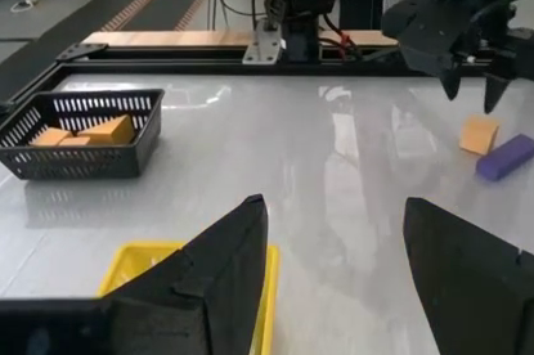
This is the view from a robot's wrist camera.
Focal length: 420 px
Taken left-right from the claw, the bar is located 22 centimetres to the right.
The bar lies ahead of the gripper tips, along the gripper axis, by 33 centimetres.
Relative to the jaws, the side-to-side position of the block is 19 centimetres to the right.
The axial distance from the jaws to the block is 36 centimetres.
